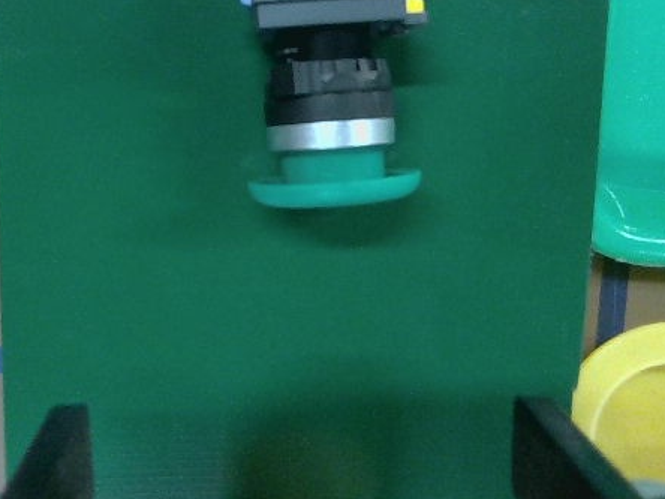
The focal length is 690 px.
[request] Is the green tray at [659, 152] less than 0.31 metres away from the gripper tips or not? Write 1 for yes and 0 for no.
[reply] 1
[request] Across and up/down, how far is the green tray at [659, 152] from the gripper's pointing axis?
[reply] right: 0.131 metres, up: 0.056 metres
